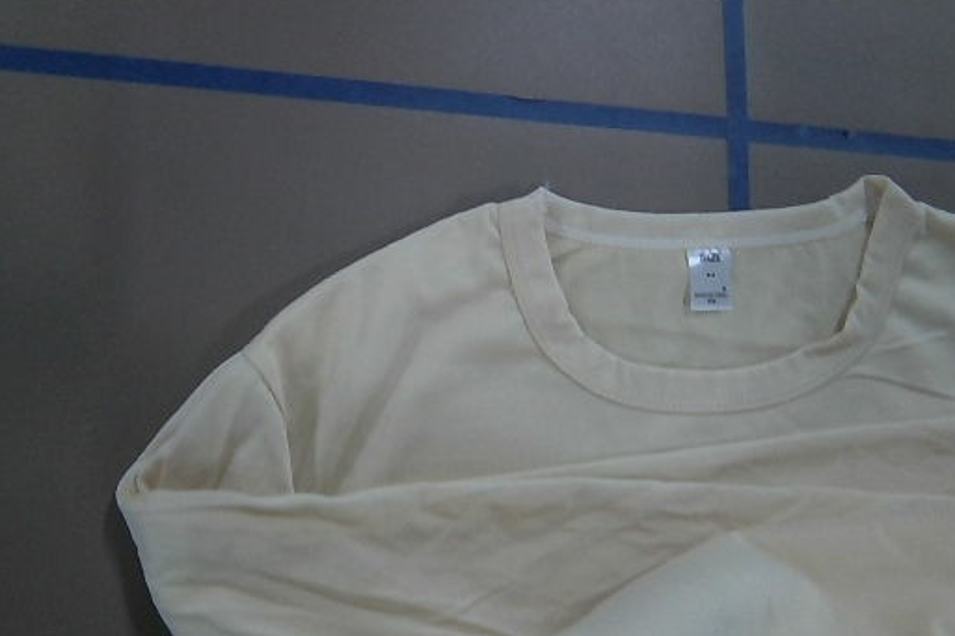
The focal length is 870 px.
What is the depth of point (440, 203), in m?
0.35
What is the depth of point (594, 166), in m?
0.36
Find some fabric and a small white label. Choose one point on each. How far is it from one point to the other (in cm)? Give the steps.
Fabric: at (501, 497), depth ≈ 33.1 cm
Small white label: at (708, 265), depth ≈ 36.2 cm
Offset in the image plane ≈ 12.8 cm
Depth offset = 36.2 - 33.1 = 3.1 cm
Total distance = sqrt(offset in the image plane^2 + depth offset^2) = sqrt(12.8^2 + 3.1^2) = 13.2 cm
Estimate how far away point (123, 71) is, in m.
0.33
